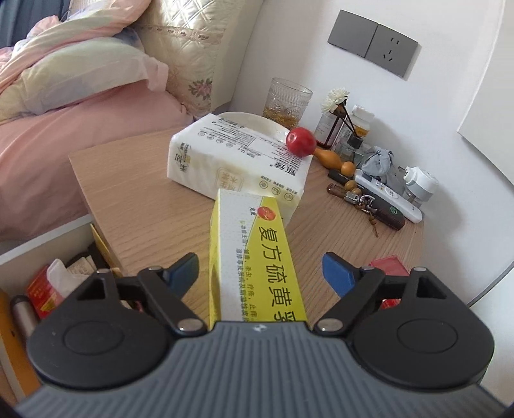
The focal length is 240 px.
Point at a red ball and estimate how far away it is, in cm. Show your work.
Pixel: (301, 142)
Endpoints: (286, 148), (314, 137)
Apparent span = √((314 - 286)² + (148 - 137)²) = 30 px
True span ≈ 3.1 cm
Distance from the camera = focal length · true span / apparent span = 240 · 3.1 / 30 = 24.8 cm
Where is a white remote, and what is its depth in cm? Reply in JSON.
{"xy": [389, 196], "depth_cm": 34.8}
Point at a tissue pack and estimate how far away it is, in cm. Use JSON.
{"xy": [234, 164], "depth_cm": 20.8}
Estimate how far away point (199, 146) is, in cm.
20.9
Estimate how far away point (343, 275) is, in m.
0.103
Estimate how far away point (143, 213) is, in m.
0.200
